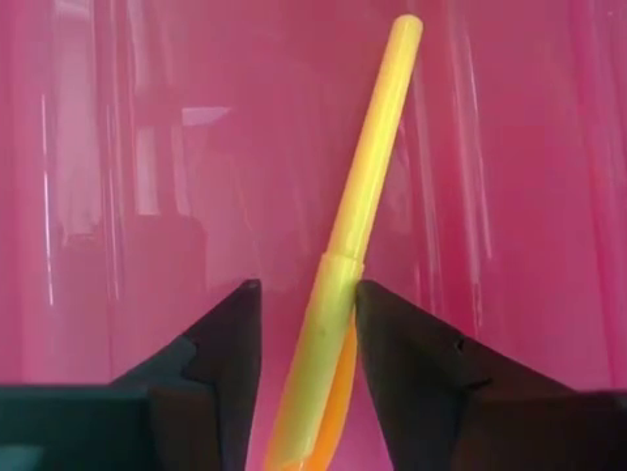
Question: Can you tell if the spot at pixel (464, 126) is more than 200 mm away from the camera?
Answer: No.

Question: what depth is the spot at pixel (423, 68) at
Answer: Approximately 147 mm.

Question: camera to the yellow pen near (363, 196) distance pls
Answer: Approximately 125 mm.

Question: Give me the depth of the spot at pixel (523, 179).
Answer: Approximately 147 mm.

